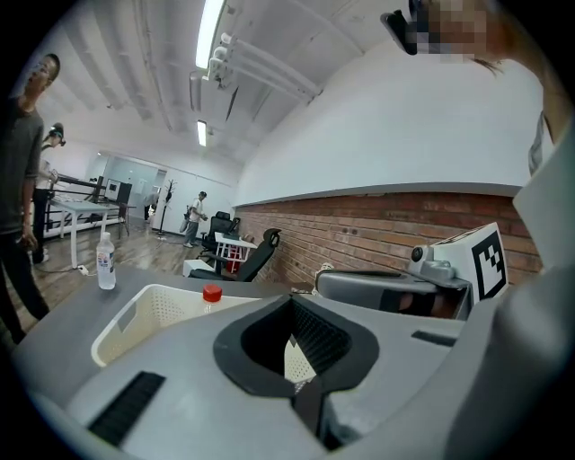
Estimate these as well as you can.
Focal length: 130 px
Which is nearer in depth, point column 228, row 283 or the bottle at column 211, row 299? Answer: bottle at column 211, row 299
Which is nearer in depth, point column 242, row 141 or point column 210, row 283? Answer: point column 210, row 283
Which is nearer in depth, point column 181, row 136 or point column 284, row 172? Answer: point column 284, row 172
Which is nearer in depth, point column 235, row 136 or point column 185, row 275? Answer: point column 185, row 275
